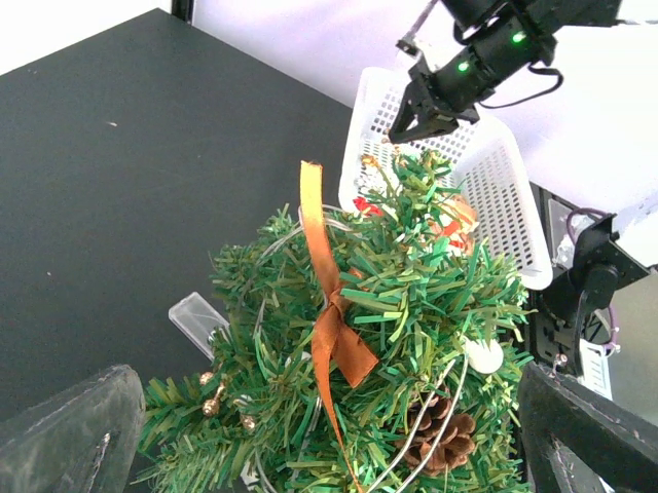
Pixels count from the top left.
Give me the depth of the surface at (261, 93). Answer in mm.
around 654mm

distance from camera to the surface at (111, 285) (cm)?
around 38.4cm

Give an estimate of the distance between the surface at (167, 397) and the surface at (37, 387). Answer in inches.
around 7.0in

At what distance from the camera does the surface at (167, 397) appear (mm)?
around 215mm

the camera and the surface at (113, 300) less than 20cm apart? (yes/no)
no

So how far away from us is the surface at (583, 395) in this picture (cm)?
around 7.5cm

